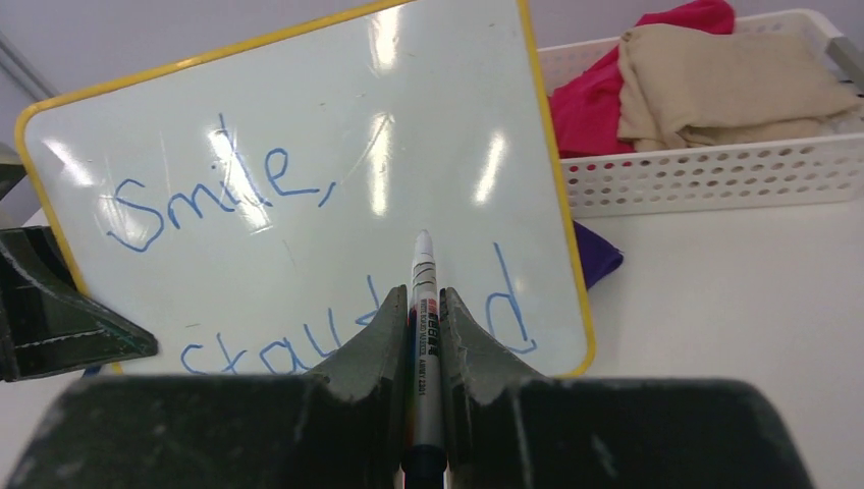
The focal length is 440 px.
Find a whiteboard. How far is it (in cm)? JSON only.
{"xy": [247, 172], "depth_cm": 29.5}
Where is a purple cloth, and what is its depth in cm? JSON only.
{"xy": [601, 257], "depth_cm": 38.2}
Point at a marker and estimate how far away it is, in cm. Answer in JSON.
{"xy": [424, 457], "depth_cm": 8.2}
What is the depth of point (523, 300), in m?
0.308
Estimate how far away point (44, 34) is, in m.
0.678
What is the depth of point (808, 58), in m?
0.418
